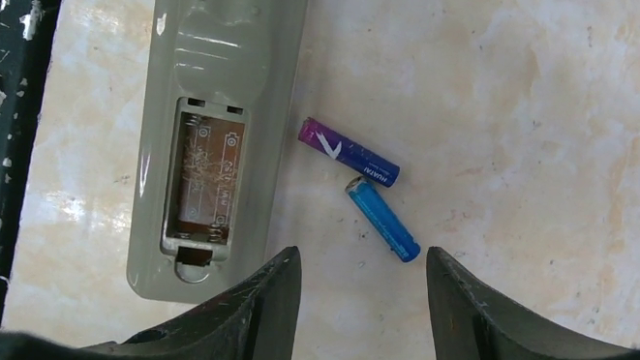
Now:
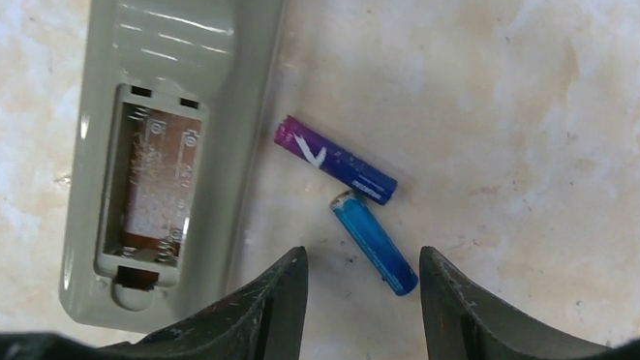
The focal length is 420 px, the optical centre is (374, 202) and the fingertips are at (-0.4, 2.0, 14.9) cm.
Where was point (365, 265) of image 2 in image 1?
[375, 239]
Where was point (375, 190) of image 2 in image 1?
[382, 174]
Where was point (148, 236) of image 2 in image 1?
[198, 223]
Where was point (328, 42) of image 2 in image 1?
[337, 56]
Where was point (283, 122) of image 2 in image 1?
[305, 123]
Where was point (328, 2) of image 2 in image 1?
[336, 24]
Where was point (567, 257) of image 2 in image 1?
[540, 224]
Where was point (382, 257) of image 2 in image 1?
[391, 230]
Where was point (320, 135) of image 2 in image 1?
[336, 132]
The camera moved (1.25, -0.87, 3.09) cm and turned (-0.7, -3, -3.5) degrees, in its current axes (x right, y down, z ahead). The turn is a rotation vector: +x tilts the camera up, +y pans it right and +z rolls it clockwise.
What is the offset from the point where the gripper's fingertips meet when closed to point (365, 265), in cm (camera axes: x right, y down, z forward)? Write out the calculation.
In image 1: (375, 239)
Lens distortion: small
Corrected for the turn = (375, 239) rotated by (0.7, 3, 3.5) degrees = (395, 235)
Shift in x = 395 − 365 = 30 px
Pixels from centre = 395 − 374 = 21 px
Depth = (focal length × move right − pixels from centre × move ahead) ÷ shift = (420 × 1.25 − 21 × 3.09) ÷ 30 = (525 − 64.89) ÷ 30 = 460.11 ÷ 30 = 15.3 cm
Right of the camera = (x − centre x) × depth ÷ focal length = (365 − 374) × 15.3 ÷ 420 = -0.3 cm
Down from the camera = (y − centre y) × depth ÷ focal length = (265 − 202) × 15.3 ÷ 420 = 2.3 cm
Offset = (right, down, depth) − fingertips = (-0.3, 2.3, 15.3) − (-0.4, 2.0, 14.9) = (0.1, 0.3, 0.4) cm
If I closed now, would that point be between the fingertips? yes
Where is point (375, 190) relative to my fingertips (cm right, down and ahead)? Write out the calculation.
In image 1: (382, 174)
Lens distortion: small
Corrected for the turn = (382, 174) rotated by (0.7, 3, 3.5) degrees = (406, 170)
Shift in x = 406 − 375 = 31 px
Pixels from centre = 406 − 374 = 32 px
Depth = (focal length × move right − pixels from centre × move ahead) ÷ shift = (420 × 1.25 − 32 × 3.09) ÷ 31 = (525 − 98.88) ÷ 31 = 426.12 ÷ 31 = 13.7 cm
Right of the camera = (x − centre x) × depth ÷ focal length = (375 − 374) × 13.7 ÷ 420 = 0.0 cm
Down from the camera = (y − centre y) × depth ÷ focal length = (190 − 202) × 13.7 ÷ 420 = -0.4 cm
Offset = (right, down, depth) − fingertips = (0.0, -0.4, 13.7) − (-0.4, 2.0, 14.9) = (0.4, -2.4, -1.2) cm
If I closed now, would that point be between the fingertips? no
